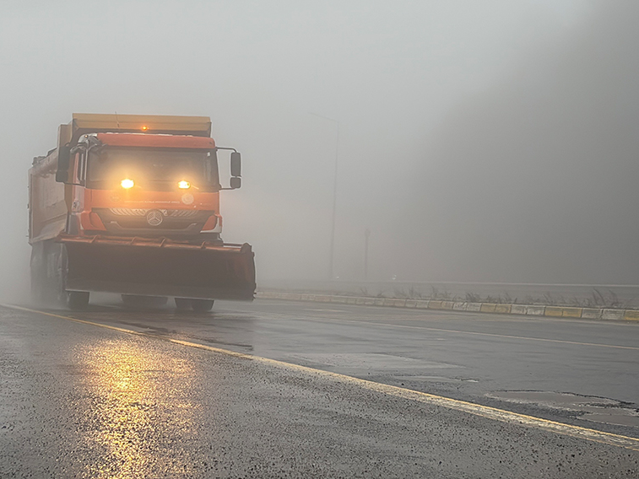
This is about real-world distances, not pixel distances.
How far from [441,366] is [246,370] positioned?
2.05 m

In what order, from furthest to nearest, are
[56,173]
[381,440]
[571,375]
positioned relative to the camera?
[56,173] → [571,375] → [381,440]

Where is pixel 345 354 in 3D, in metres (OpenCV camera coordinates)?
(0.28, 1.24, 10.79)

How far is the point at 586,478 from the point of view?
470 centimetres

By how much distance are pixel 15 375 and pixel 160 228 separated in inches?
433

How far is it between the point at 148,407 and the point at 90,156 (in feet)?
43.4

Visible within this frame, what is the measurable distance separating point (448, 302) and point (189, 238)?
33.1ft

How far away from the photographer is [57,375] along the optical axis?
8.25m

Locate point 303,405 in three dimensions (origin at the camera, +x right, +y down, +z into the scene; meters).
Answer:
(-0.11, 1.13, 6.84)

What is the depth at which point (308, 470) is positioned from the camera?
475cm

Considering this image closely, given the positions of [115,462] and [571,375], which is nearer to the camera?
[115,462]

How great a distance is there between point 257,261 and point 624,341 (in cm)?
5358

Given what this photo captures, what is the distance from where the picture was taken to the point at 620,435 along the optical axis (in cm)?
597

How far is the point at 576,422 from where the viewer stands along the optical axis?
6.45m

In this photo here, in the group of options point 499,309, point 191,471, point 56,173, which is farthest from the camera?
point 499,309

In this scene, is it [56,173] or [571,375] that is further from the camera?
[56,173]

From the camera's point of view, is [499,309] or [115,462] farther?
[499,309]

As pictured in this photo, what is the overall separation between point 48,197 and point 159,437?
18.4 metres

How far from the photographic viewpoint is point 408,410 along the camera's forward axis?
6704 millimetres

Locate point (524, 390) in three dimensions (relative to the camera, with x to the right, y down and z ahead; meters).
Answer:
(1.63, 1.21, 8.05)

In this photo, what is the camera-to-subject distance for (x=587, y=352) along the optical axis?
473 inches

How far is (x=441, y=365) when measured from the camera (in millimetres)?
9849

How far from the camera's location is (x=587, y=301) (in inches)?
1024
